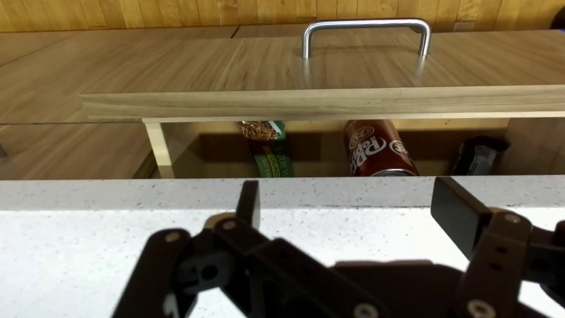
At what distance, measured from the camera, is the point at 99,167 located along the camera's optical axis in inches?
12.92

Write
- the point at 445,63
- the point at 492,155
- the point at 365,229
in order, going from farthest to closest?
the point at 492,155 → the point at 445,63 → the point at 365,229

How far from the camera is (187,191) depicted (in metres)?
0.24

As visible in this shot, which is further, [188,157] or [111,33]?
[111,33]

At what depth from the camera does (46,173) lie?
0.32 m

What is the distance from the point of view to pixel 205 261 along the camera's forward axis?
0.10 m

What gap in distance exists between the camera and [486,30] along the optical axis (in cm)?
96.0

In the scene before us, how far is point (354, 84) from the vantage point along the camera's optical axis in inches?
8.89

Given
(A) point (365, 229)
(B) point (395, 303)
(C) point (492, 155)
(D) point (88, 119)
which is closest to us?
(B) point (395, 303)

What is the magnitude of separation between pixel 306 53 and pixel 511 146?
0.805ft

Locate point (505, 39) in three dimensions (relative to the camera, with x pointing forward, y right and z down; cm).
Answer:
(30.5, 20.8, -10.9)

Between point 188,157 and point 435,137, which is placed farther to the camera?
point 435,137

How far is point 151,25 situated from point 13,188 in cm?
86.1

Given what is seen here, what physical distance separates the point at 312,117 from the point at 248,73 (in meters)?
0.06

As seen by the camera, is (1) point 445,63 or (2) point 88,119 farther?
(2) point 88,119

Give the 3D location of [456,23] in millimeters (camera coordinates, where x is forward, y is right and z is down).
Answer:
(952, 505, -390)

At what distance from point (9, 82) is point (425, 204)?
683 millimetres

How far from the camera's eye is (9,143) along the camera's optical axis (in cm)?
37.5

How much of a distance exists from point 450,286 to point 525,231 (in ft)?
0.13

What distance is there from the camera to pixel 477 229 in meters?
0.12

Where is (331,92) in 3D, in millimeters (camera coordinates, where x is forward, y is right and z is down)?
(221, 32, -43)

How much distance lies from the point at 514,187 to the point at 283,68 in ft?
0.64

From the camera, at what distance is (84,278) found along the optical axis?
0.892 feet
